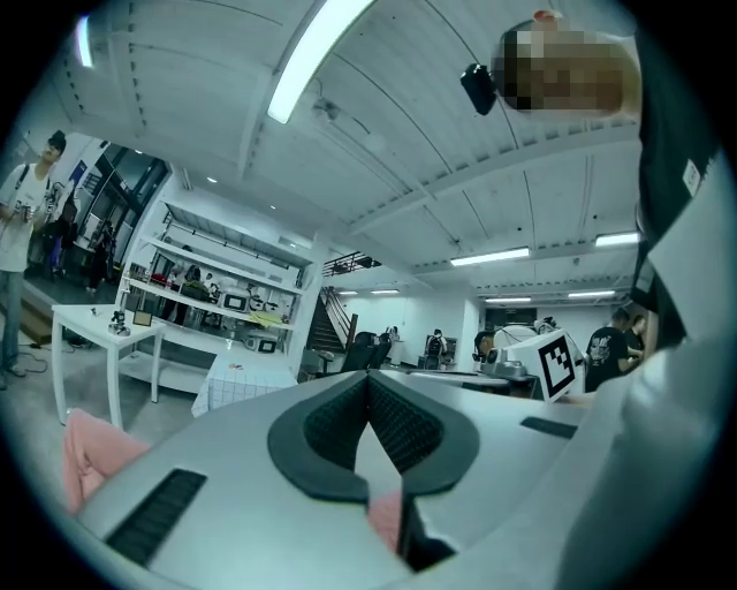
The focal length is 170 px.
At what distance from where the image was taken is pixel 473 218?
2.133 metres

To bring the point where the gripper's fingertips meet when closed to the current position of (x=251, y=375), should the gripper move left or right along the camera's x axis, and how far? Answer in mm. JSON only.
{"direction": "left", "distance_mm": 826}

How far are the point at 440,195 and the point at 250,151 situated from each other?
2.262m

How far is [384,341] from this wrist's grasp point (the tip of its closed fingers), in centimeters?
290.4

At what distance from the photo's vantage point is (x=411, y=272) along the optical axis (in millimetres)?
4126

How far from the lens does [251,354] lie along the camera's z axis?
5.141 feet

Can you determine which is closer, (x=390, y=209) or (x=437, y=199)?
(x=437, y=199)

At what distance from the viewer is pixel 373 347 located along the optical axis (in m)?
2.045

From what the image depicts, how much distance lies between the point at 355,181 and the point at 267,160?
1.179 metres

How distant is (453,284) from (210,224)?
507.7 cm

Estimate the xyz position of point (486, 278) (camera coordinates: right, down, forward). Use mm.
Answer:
(3064, -278, 3859)

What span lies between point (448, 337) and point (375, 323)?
2378 millimetres

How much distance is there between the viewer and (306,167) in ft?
6.081

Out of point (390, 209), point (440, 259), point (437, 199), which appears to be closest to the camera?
point (437, 199)

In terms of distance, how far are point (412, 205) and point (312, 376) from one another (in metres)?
2.589

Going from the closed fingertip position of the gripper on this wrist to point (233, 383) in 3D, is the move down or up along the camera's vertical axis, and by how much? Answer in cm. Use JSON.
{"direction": "down", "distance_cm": 53.3}

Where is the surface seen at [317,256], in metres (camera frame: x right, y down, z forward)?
(-0.741, -0.511, 2.614)

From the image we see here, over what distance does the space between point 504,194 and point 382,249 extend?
2.378 m

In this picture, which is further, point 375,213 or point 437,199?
point 375,213

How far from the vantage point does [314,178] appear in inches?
79.48

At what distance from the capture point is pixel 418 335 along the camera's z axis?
15.587 ft

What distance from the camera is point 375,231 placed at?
10.013 ft

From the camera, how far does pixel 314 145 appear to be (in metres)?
1.535

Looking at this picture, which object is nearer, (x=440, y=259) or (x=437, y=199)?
(x=437, y=199)

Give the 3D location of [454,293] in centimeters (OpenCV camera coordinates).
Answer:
(239.5, 10.7, 436.0)

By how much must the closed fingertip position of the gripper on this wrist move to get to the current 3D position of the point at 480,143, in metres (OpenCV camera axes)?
(1.061, -1.403, 1.029)

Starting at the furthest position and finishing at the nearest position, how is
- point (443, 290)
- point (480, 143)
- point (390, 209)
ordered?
point (443, 290), point (390, 209), point (480, 143)
